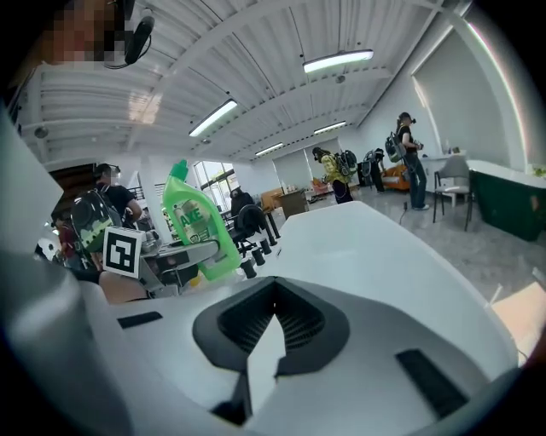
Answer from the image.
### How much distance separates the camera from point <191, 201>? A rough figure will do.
20 cm

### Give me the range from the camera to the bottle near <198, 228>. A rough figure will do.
21 cm

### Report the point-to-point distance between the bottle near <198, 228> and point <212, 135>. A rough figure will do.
372 cm

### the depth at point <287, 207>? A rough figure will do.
270 cm

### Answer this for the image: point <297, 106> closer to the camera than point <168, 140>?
no

